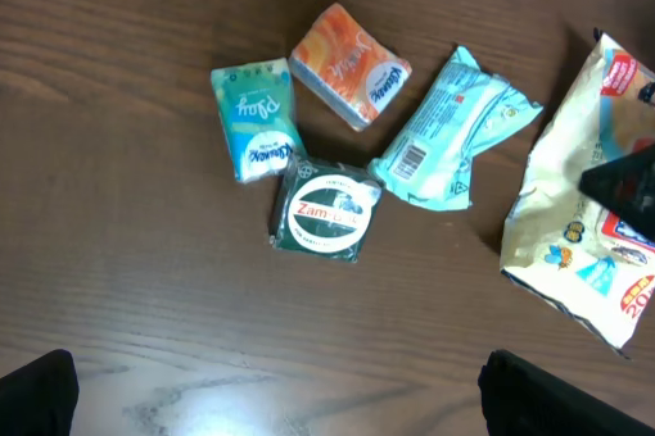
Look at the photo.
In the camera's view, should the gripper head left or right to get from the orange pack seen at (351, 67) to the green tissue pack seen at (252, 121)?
Left.
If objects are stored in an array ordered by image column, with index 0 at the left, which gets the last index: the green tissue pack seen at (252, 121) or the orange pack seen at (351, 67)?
The orange pack.
